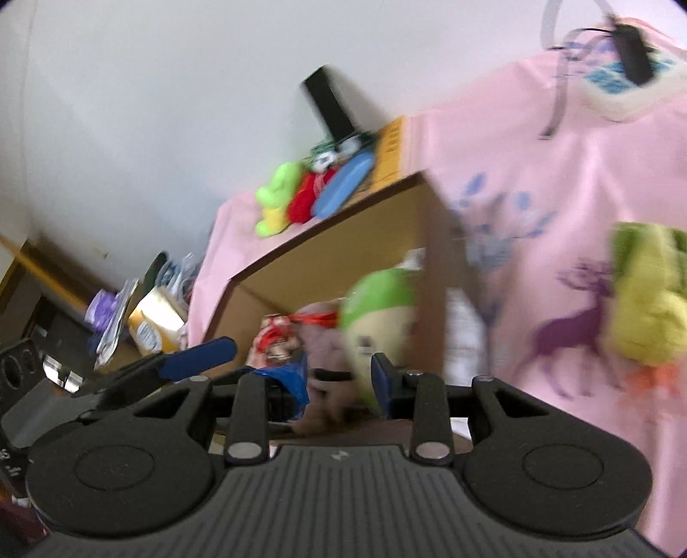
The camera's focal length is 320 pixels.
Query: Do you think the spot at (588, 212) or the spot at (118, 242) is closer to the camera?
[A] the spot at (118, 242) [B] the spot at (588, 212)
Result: [B]
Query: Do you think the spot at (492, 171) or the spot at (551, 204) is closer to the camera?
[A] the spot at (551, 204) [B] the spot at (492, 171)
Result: [A]
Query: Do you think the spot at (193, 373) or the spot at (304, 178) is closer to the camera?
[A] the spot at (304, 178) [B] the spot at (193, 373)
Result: [B]
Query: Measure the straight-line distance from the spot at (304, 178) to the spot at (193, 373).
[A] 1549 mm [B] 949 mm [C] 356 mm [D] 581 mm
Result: [D]
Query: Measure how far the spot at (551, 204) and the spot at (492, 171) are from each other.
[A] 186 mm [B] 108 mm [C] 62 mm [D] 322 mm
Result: [B]
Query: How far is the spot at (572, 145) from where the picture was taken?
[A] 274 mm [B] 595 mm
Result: [A]
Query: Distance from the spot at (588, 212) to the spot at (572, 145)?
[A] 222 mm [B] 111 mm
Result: [B]
